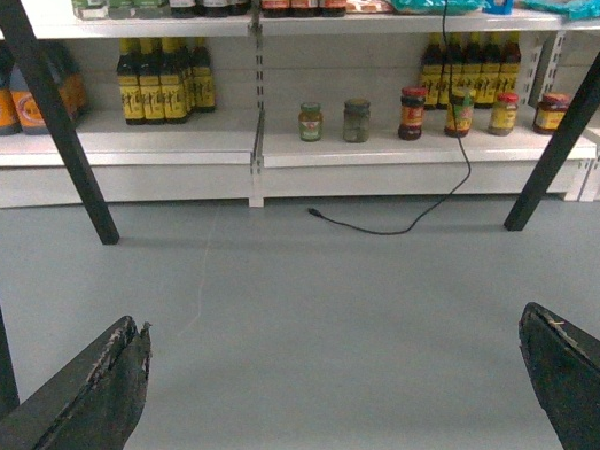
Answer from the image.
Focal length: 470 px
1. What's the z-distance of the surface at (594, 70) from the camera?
35.0 in
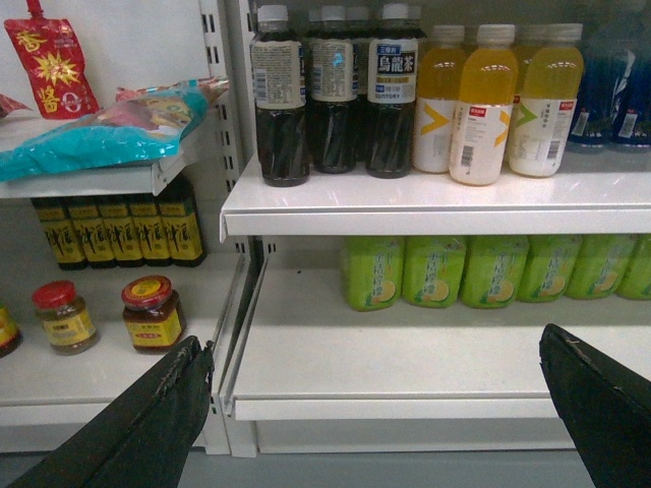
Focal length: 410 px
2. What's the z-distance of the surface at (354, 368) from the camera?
24.5 in
